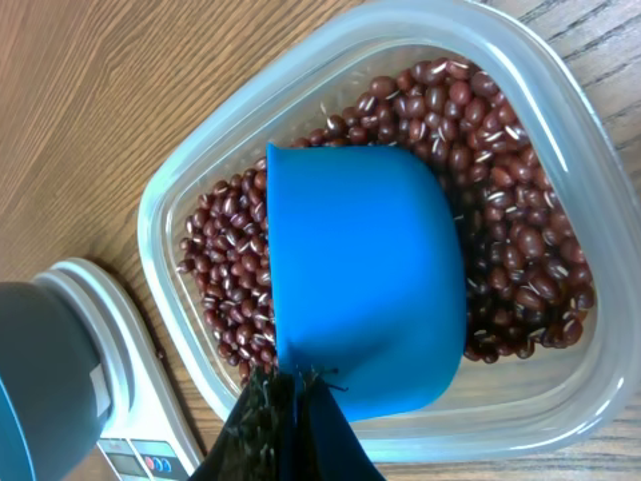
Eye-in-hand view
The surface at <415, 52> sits 11.3 cm from the camera.
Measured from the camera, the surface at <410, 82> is 12.6 cm away.
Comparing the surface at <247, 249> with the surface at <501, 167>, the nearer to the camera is the surface at <501, 167>.
